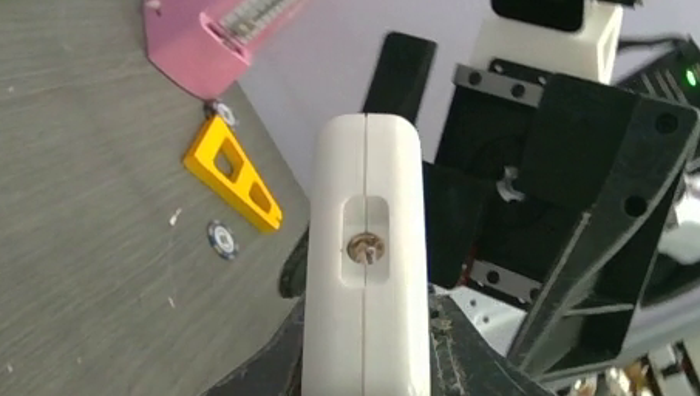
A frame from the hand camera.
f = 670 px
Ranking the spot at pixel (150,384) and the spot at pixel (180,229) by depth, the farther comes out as the spot at pixel (180,229).
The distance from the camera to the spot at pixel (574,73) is 11 in.
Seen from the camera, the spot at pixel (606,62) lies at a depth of 11 in.
